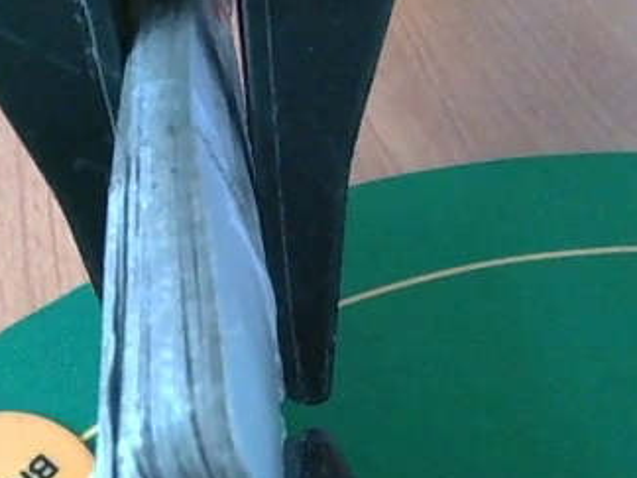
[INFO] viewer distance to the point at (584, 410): 6.7 in
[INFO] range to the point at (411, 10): 11.0 in
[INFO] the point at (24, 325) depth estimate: 6.9 in
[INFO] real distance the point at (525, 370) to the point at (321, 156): 4.3 in
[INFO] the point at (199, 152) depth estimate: 2.5 in
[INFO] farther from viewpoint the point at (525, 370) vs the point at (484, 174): the point at (484, 174)
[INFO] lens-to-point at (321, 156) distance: 3.3 in
